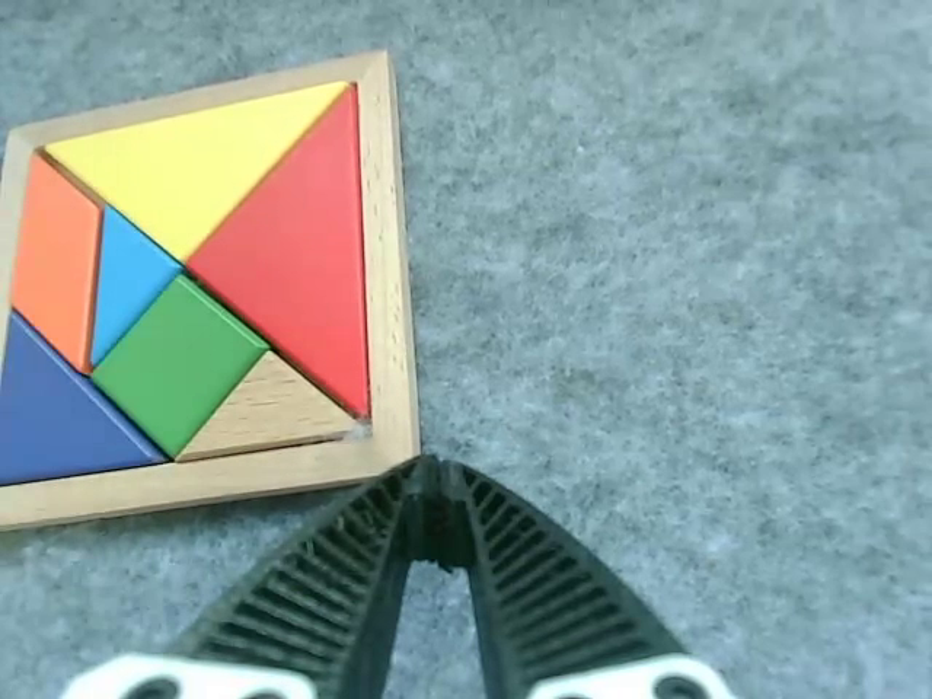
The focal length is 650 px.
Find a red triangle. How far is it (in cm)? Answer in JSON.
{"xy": [283, 261], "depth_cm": 16.3}
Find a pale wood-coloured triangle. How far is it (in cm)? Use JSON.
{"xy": [277, 408], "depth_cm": 15.2}
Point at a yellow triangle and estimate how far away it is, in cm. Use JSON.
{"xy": [176, 174], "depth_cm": 17.8}
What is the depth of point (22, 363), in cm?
16.8
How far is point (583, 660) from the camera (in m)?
0.08
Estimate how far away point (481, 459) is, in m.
0.15
